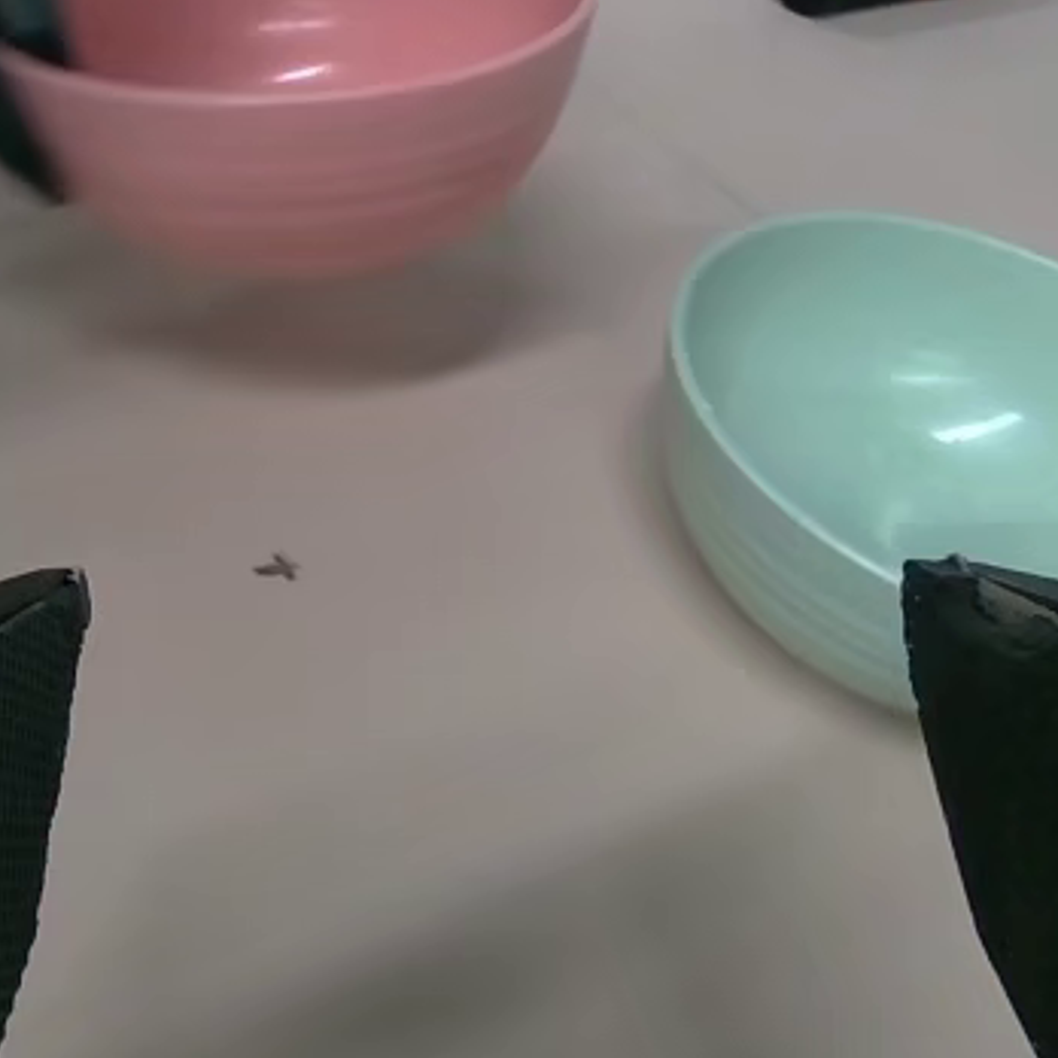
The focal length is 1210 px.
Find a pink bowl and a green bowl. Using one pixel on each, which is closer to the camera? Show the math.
Pink bowl: at (296, 65), depth ~ 32.7 cm
Green bowl: at (998, 448), depth ~ 27.0 cm
Compare the depths: 27.0 < 32.7
Answer: green bowl
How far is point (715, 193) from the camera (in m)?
0.389
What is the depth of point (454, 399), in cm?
29.6
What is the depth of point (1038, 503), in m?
0.262
